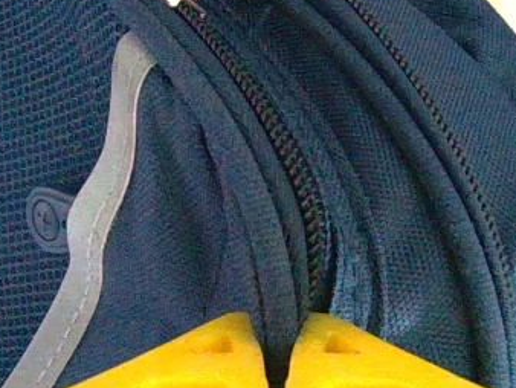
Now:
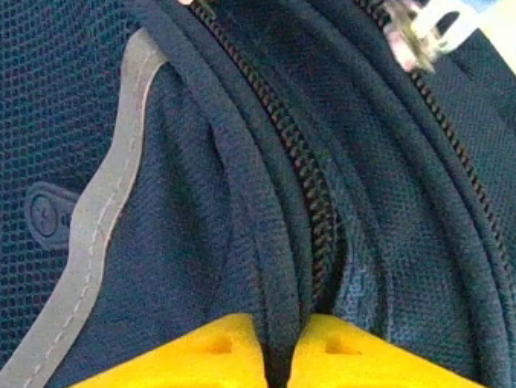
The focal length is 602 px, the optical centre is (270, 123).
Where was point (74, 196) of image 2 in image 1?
moved
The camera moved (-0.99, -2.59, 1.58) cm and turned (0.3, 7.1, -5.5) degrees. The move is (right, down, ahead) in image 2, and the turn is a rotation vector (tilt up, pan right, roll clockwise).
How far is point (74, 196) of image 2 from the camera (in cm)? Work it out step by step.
Match in image 1: it moved, so can't triangulate
Estimated depth: about 12.1 cm
